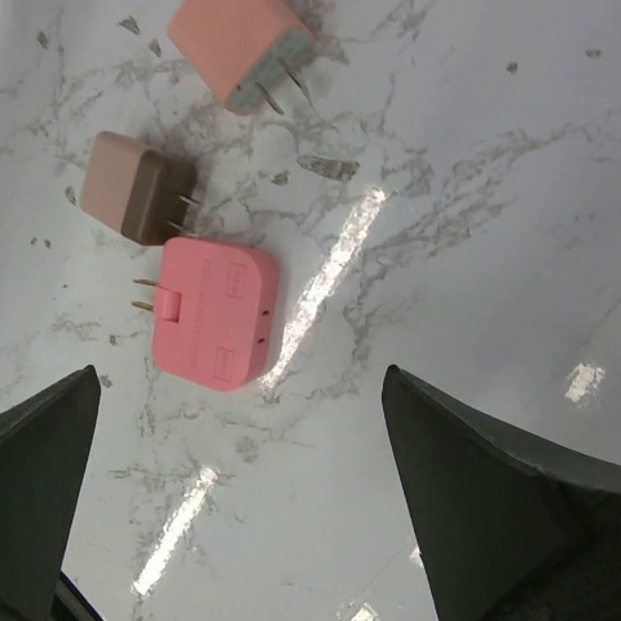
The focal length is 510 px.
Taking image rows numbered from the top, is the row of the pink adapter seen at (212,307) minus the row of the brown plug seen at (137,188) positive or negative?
Positive
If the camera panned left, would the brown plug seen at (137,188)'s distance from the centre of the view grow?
No
